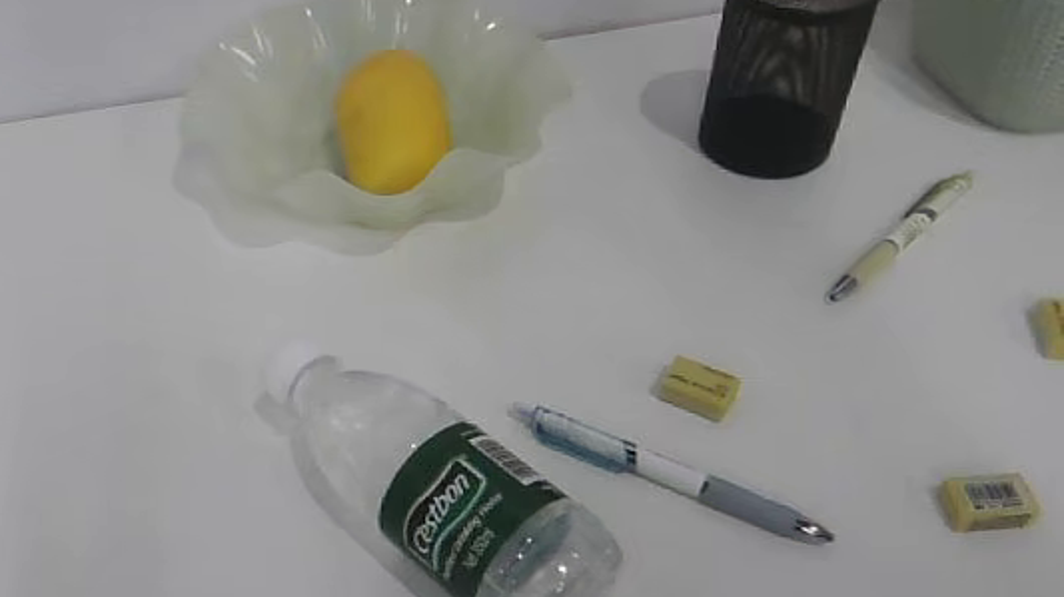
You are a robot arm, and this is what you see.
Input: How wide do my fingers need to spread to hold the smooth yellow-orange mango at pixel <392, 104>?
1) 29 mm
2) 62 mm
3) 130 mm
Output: 2) 62 mm
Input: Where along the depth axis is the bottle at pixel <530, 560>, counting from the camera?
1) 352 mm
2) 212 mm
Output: 1) 352 mm
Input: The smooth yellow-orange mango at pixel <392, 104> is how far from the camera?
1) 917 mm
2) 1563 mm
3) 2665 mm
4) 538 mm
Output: 4) 538 mm
